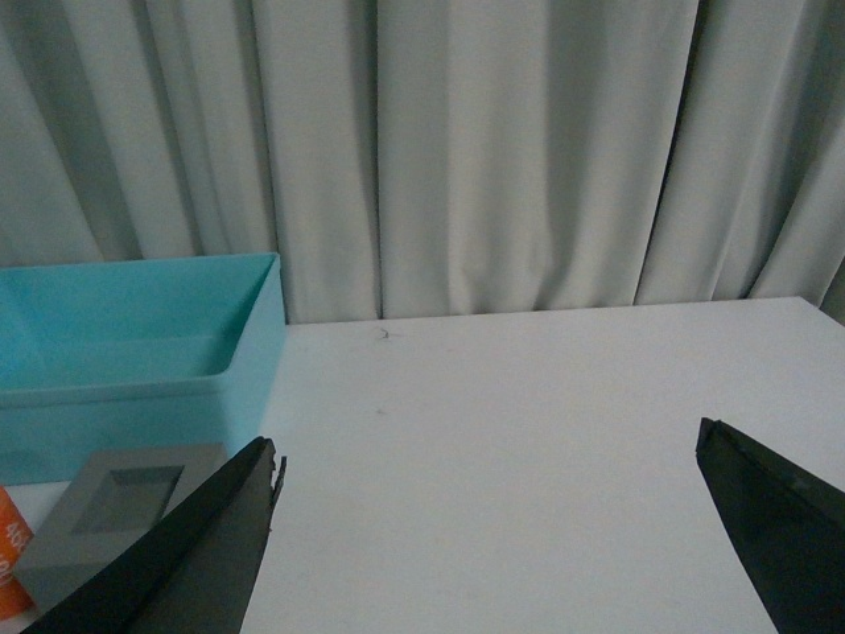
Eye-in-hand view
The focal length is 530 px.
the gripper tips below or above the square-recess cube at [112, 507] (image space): Above.
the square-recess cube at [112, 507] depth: 0.34 meters.
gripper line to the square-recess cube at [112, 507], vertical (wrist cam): Down 0.20 meters.
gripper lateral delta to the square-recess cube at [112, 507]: Left 0.21 meters.
